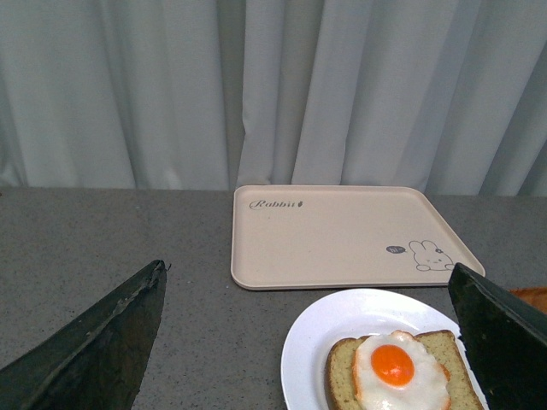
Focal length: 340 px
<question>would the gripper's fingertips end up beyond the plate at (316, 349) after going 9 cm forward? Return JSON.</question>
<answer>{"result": false}</answer>
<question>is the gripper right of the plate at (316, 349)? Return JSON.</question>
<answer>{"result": false}</answer>
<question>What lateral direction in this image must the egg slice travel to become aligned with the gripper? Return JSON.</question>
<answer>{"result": "left"}</answer>
